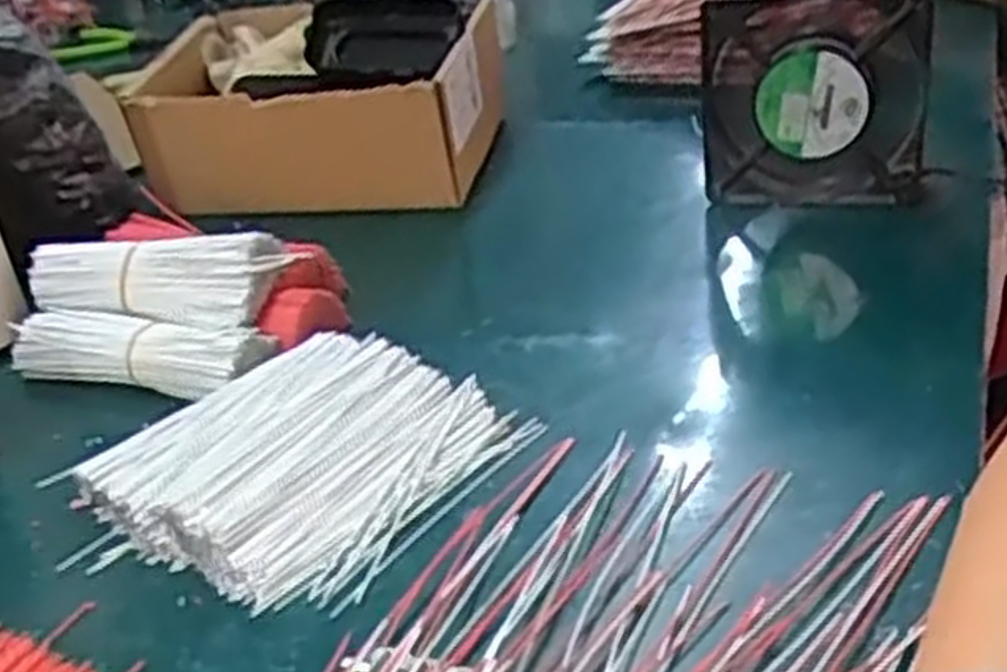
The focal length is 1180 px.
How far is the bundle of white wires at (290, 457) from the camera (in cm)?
51.8
